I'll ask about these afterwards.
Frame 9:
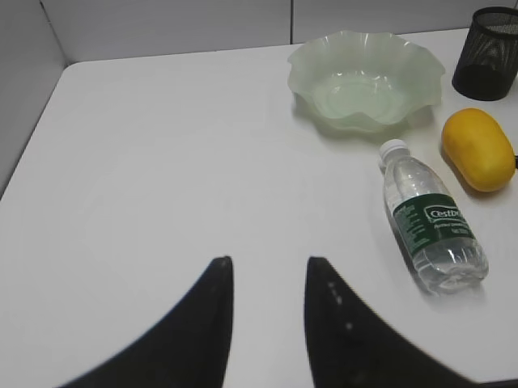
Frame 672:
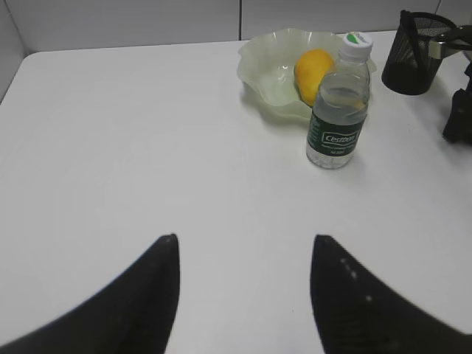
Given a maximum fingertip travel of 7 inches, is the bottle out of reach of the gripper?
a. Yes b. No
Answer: a
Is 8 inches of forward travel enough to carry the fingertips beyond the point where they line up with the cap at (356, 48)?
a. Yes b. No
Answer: b
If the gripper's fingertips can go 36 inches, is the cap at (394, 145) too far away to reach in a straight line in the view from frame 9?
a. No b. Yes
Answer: a
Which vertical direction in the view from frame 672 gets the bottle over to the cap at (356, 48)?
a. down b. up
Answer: b
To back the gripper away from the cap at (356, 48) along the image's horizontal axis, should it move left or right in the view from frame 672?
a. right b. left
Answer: b
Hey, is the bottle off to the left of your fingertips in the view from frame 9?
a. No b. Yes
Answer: a
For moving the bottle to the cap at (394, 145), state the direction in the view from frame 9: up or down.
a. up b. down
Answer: a
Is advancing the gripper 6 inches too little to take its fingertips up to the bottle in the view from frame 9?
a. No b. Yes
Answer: b
